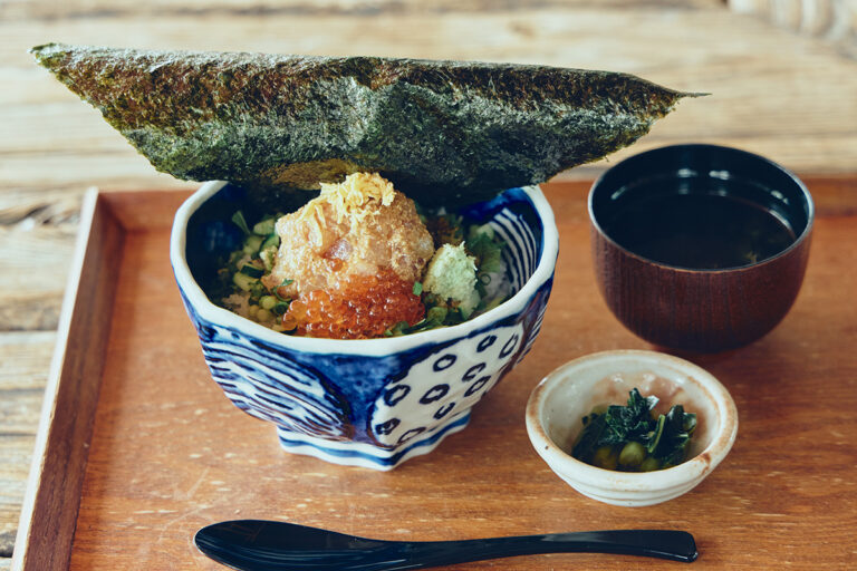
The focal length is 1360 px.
What's the actual width across the dark wooden soup bowl at column 701, row 290? In millimeters, please.
103 millimetres
Quick check: width of the blue and white ceramic bowl at column 364, row 373? In millimeters, please.
132 millimetres
What's the distance to the bowl foot at column 368, row 449 from the camera position? In millimeters, please.
588 millimetres
Which is at a greater distance from the camera, the toasted seaweed sheet at column 357, row 115 or the clear broth?
the clear broth
What's the camera depth reading for the blue and white ceramic bowl at column 364, row 373? In millimeters, please.
518 millimetres
